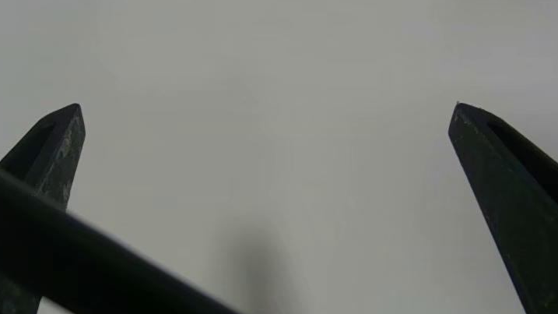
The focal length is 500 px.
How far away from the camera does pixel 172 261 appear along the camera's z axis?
0.20m

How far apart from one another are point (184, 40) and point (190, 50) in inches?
0.44

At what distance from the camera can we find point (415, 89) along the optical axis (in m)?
0.28

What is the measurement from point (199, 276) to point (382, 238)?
7.6cm

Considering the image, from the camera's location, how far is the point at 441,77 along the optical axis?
0.29 metres

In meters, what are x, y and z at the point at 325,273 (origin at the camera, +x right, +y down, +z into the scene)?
(0.017, 0.045, 0.200)

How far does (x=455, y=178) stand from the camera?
0.787 ft

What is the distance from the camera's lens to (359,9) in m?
0.33

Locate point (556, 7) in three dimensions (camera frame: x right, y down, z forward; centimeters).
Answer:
(18.9, -10.3, 35.7)

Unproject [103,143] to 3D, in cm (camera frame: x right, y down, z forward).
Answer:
(-8.3, -0.6, 23.2)

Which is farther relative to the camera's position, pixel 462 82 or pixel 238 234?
pixel 462 82

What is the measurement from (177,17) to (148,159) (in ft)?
0.40

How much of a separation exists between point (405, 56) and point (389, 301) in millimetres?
159

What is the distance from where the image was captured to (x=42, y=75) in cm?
26.0

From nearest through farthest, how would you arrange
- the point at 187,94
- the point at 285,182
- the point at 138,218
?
the point at 138,218
the point at 285,182
the point at 187,94

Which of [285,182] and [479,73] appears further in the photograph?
[479,73]

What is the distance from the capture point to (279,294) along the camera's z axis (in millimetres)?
191

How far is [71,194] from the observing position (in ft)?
0.69

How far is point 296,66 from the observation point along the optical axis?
0.28m

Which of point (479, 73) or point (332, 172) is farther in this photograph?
point (479, 73)

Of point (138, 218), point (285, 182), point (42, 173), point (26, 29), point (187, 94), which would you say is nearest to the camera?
point (42, 173)

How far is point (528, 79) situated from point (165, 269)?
22.9cm

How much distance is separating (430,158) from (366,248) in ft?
0.21
